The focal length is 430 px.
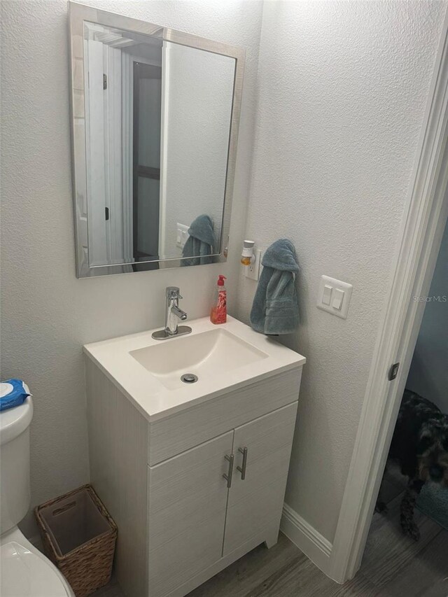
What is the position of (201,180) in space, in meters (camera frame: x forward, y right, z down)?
(1.55, -0.08, -0.43)

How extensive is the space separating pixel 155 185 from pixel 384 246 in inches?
30.0

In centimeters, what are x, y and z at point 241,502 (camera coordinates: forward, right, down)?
(149, 6, 71)

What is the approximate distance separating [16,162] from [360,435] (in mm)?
1348

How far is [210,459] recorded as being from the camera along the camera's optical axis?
132cm

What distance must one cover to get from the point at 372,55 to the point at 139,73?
26.9 inches

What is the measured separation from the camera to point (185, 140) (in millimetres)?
1464

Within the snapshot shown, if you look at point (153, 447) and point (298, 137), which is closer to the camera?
point (153, 447)

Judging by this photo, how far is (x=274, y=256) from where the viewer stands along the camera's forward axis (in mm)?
1507

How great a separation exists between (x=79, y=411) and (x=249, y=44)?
1430mm

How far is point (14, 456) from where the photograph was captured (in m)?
1.18

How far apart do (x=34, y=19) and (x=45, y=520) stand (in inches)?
62.1

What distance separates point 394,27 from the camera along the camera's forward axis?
1151 mm

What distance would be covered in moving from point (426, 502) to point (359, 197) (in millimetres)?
1505

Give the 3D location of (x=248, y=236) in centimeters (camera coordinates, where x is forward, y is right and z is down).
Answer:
(173, 10, -25)

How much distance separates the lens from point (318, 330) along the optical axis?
59.6 inches

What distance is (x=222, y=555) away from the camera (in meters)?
1.52

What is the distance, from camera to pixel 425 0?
108 centimetres

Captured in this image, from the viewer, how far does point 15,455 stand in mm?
1183

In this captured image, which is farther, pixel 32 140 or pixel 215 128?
pixel 215 128

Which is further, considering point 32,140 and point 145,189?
point 145,189
